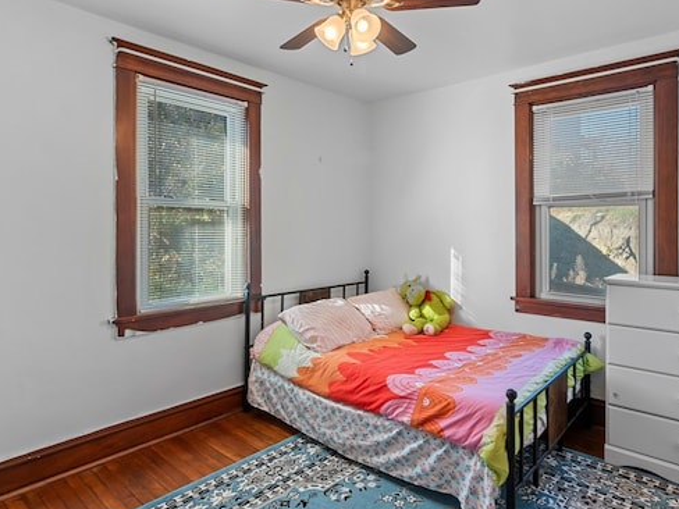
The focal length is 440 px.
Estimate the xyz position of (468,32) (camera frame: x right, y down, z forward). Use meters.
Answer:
(0.80, -1.38, 2.63)

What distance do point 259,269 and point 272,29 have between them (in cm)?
166

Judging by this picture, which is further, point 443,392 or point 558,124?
point 558,124

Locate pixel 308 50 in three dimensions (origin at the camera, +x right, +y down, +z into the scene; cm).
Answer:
(-21, -140, 297)

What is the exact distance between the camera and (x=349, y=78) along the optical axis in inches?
139

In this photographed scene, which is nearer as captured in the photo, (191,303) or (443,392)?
(443,392)

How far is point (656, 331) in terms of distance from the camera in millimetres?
2289

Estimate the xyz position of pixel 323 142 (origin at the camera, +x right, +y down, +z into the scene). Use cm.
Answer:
(-13, -98, 382)

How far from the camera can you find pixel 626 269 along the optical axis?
2861mm

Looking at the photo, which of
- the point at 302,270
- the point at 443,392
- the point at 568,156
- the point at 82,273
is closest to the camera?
the point at 443,392

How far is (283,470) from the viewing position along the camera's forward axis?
8.14 ft

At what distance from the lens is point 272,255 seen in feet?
11.4

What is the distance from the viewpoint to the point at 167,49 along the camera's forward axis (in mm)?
2837

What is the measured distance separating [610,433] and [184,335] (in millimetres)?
2683

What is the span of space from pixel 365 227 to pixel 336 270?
0.56m

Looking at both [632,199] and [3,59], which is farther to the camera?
[632,199]

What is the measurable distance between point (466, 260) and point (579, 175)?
1067mm

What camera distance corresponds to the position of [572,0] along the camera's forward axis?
222 centimetres

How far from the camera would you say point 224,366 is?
3252 mm

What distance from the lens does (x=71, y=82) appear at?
2.50 metres

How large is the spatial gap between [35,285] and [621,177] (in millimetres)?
3574

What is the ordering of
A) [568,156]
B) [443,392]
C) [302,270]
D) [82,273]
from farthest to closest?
1. [302,270]
2. [568,156]
3. [82,273]
4. [443,392]

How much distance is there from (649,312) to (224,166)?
2.84m
